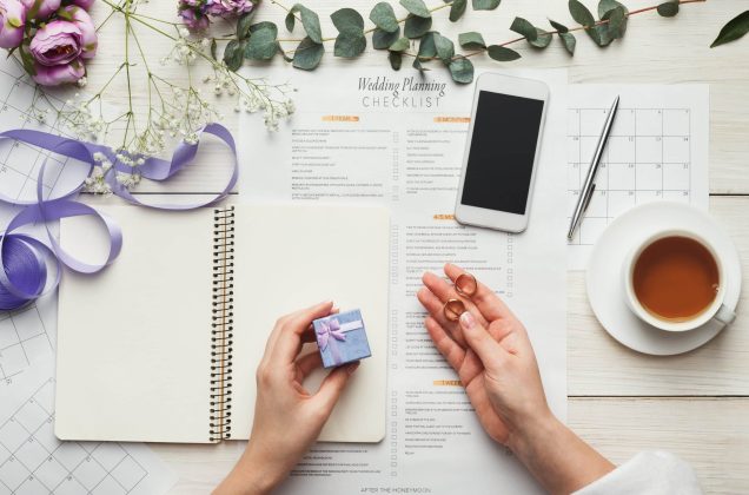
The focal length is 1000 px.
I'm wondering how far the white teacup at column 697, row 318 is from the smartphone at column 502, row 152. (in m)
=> 0.225m
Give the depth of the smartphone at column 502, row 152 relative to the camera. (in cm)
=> 91.3cm
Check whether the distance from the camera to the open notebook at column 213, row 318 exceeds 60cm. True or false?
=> True
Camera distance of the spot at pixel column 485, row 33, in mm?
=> 918mm
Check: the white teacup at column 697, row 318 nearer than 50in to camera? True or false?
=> True
